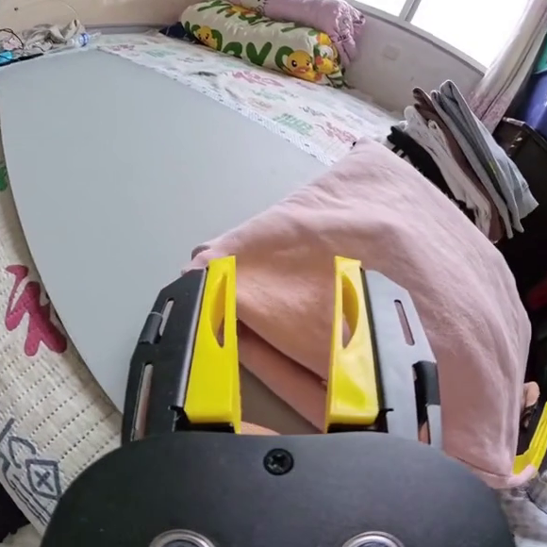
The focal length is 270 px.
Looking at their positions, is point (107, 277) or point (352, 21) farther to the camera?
point (352, 21)

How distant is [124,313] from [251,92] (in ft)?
2.78

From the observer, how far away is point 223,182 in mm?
382

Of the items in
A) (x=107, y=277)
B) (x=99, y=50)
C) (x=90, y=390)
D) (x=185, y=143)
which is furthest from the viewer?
(x=99, y=50)

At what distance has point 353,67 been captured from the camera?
158.2 centimetres

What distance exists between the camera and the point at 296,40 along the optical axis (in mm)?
1111

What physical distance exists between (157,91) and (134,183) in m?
0.46

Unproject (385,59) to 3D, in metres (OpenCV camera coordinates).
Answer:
(0.815, -1.558, 1.434)

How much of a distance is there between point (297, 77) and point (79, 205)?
1.51 meters

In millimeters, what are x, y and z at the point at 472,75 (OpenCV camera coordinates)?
(1365, -1330, 1157)

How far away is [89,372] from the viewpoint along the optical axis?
0.604ft

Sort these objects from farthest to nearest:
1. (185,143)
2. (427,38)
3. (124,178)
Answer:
(427,38) > (185,143) > (124,178)

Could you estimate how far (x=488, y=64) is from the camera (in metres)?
1.13

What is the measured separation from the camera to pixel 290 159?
49.5 cm

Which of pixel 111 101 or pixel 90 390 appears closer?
pixel 90 390

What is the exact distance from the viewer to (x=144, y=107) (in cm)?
48.9

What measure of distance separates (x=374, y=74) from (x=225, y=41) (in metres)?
1.11

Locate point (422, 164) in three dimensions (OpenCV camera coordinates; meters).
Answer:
(0.401, -0.289, 0.605)

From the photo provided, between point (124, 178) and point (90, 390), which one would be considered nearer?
point (90, 390)

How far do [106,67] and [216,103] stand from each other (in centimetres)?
52.9

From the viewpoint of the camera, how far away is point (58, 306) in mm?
197

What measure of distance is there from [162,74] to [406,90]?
169.1 centimetres

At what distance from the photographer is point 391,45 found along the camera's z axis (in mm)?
1345
